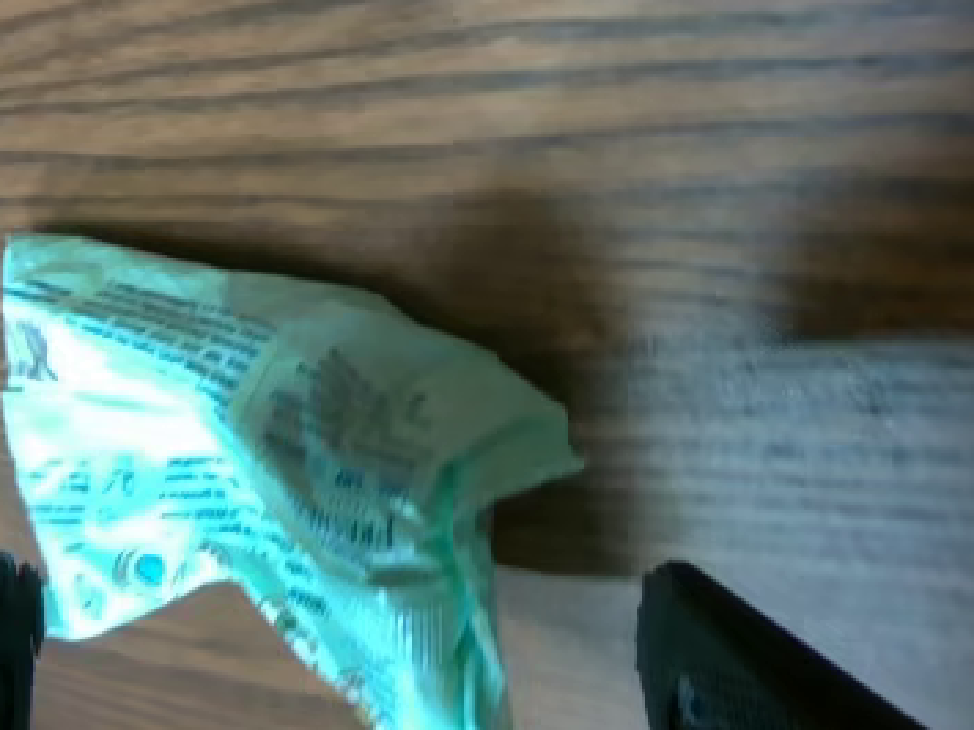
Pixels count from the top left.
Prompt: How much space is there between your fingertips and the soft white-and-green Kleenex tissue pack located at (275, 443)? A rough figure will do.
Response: 3 centimetres

